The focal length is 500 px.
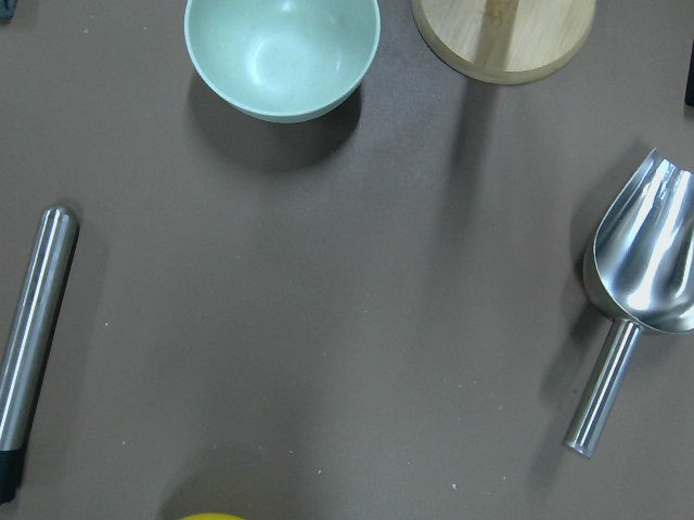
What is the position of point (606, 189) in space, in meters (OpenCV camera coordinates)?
(0.202, -0.054, 0.392)

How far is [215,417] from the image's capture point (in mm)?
363

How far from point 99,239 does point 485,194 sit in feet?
0.971

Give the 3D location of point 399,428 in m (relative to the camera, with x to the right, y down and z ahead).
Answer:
(0.037, 0.124, 0.364)

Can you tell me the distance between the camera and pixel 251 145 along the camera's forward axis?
39.0cm

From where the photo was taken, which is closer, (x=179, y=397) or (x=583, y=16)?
(x=179, y=397)

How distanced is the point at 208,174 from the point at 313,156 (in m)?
0.082

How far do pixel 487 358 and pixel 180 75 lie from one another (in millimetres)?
323

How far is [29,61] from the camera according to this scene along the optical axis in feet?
1.296

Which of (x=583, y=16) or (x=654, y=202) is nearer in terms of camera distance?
(x=654, y=202)

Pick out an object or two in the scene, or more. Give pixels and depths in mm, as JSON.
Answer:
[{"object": "metal scoop", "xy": [640, 271], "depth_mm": 361}]

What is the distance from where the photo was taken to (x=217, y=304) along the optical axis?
0.373 metres

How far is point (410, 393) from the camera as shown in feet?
1.207

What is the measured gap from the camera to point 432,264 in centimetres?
38.1

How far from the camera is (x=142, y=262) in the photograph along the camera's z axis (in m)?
0.376

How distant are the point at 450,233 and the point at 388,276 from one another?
5.8 centimetres

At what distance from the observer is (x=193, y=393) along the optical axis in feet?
1.195
